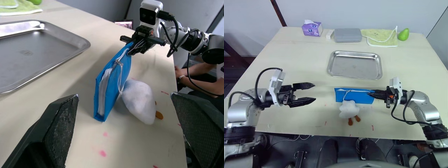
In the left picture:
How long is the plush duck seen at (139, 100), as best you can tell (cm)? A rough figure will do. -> 9 centimeters
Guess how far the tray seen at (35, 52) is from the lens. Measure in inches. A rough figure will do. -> 13 inches
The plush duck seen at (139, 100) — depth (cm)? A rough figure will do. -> 23 centimeters
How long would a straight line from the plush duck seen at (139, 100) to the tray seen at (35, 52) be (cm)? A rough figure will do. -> 27 centimeters
